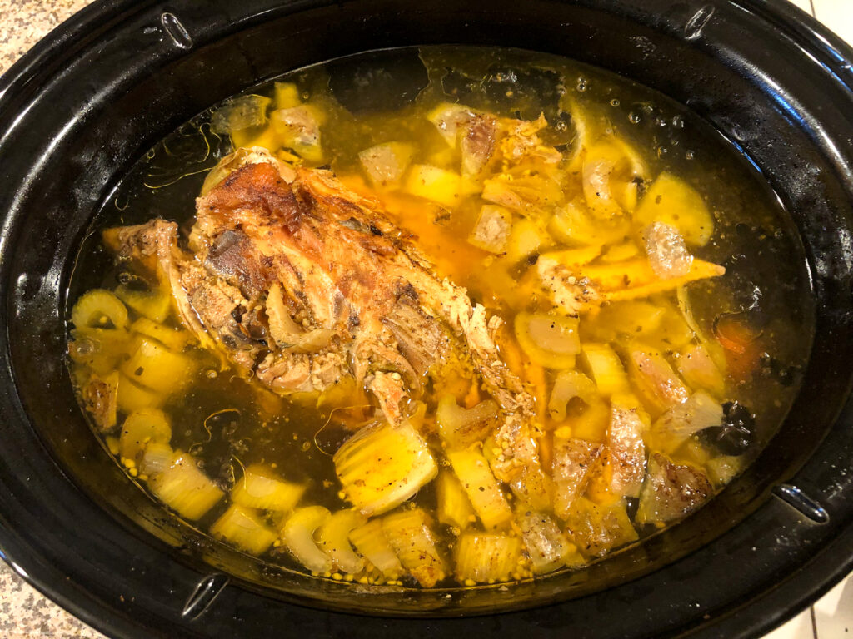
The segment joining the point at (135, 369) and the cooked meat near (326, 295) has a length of 8.0 centimetres.
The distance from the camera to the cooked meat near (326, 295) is 29.9 centimetres.
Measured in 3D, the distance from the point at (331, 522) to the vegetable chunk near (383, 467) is 2.7 centimetres.
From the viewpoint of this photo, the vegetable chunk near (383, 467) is 29.6 centimetres away.
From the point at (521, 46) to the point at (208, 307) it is 16.7 centimetres.
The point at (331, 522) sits 29.6 centimetres from the camera.
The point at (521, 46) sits 34.0 centimetres from the camera.
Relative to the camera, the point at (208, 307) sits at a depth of 30.1 centimetres.
